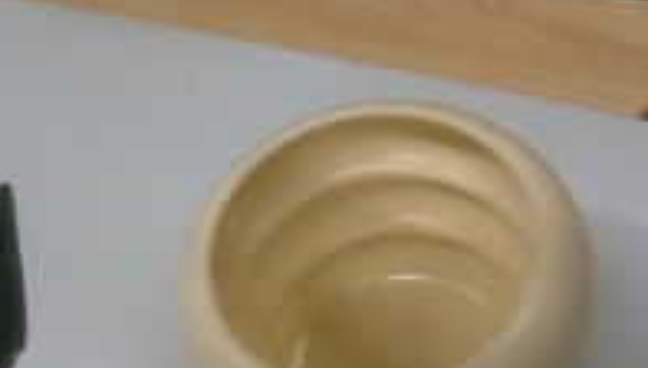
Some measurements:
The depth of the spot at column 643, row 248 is 26.2 cm.
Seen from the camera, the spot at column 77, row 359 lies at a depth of 28.0 cm.
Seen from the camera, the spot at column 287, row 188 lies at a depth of 20.2 cm.
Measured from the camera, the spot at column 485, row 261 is 21.3 cm away.
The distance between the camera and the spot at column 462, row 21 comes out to 38.0 cm.
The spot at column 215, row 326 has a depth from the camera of 16.4 cm.
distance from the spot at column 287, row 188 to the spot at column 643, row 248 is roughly 14.0 cm
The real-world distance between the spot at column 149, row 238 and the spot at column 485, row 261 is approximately 15.7 cm.
